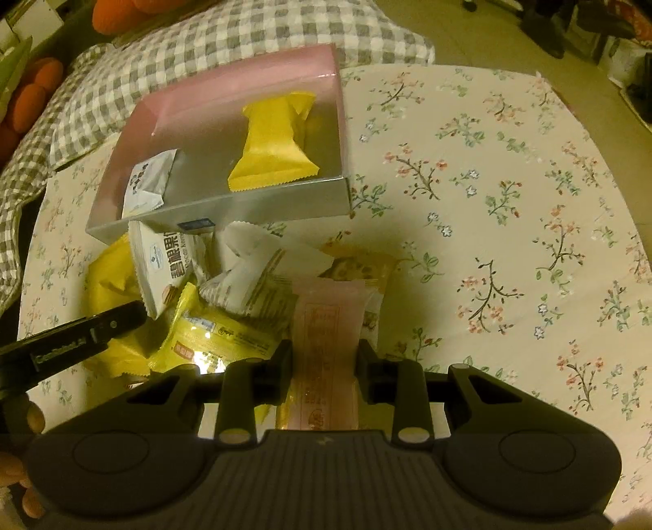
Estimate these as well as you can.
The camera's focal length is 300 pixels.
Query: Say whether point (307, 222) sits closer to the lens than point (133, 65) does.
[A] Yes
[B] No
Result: A
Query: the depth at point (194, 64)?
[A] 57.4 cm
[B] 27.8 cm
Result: B
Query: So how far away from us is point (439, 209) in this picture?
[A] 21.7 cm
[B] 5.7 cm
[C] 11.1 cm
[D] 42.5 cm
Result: A
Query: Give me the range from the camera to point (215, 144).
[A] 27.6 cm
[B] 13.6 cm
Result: A
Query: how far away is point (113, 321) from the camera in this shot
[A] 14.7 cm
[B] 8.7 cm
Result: A
